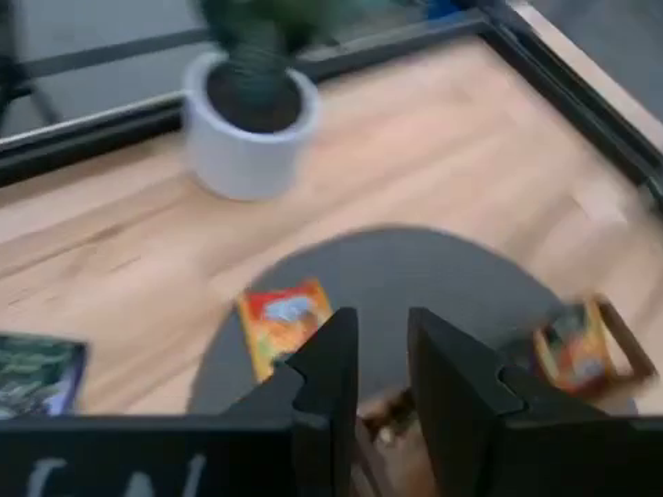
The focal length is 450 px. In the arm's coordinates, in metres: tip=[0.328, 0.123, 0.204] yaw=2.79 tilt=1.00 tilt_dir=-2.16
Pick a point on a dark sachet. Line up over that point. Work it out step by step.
Dark sachet: at (13, 376)
Spot straight below the gripper: (243, 467)
Error right in the picture ≈ -0.137 m
Error up in the picture ≈ 0.038 m
Picture right, in the arm's axes = (cos(yaw), sin(yaw)) = (cos(2.79), sin(2.79)) = (-0.939, 0.344)
Picture up, in the arm's axes = (-sin(yaw), cos(yaw)) = (-0.344, -0.939)
Move = error right × picture right + error up × picture up = -0.137 × (-0.939, 0.344) + 0.038 × (-0.344, -0.939) = (0.116, -0.083) m
Goal = tip + move = (0.328, 0.123) + (0.116, -0.083) = (0.444, 0.040) m
Distance to move = √(0.116² + (-0.083)²) = 0.143 m
Lined up before moving (within 0.02 m)? 0.143 ≥ 0.02, so no
